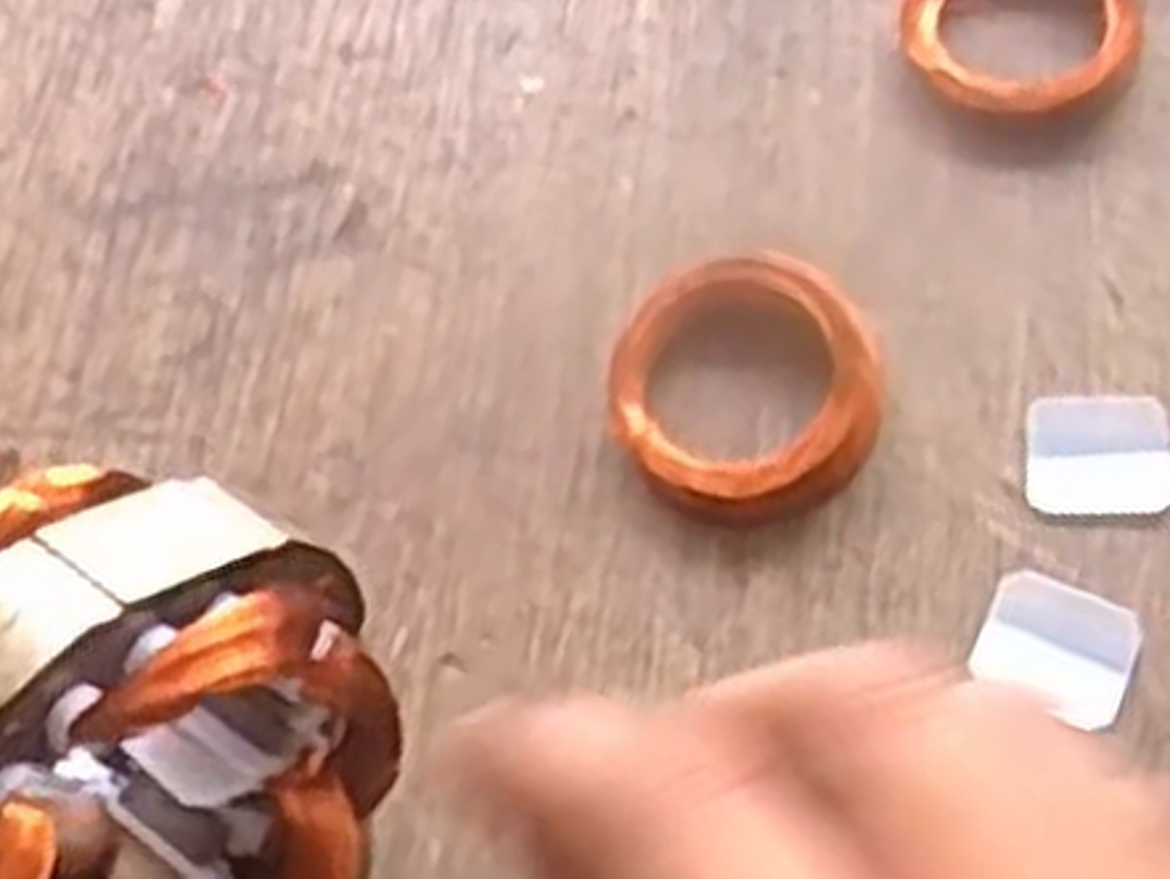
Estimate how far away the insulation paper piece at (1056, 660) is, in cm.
30.5
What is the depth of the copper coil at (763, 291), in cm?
32.5
